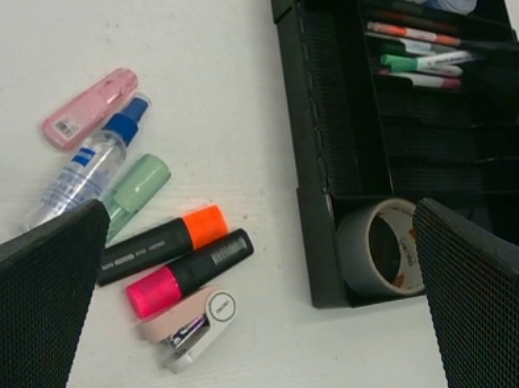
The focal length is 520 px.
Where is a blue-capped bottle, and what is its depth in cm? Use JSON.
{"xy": [94, 165], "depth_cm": 35.6}
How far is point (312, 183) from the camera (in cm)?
43.9
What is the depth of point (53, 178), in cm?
36.7
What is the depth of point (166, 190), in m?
0.407
